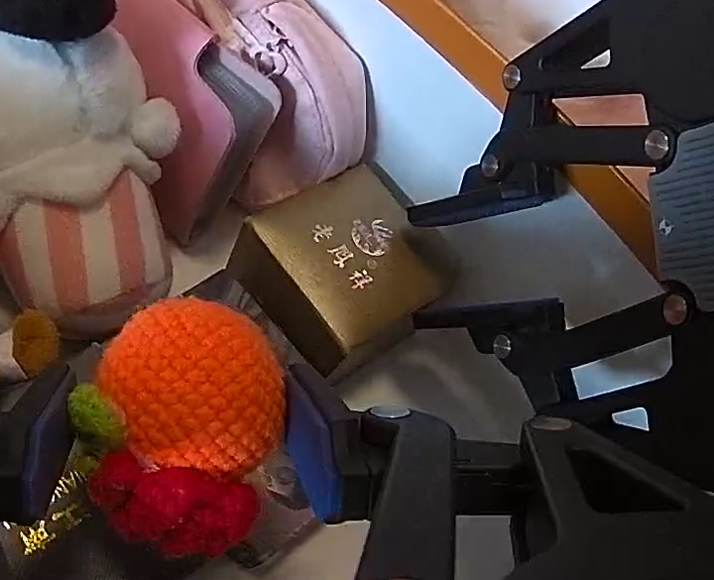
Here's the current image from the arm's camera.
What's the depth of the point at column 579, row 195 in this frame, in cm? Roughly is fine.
22 cm
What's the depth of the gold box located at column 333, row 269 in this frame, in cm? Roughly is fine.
24 cm
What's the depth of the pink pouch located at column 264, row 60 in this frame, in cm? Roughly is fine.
23 cm
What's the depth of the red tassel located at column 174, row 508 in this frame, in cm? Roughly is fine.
13 cm
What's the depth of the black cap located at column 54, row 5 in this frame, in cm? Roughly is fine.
18 cm
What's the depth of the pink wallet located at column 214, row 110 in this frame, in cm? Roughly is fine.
22 cm
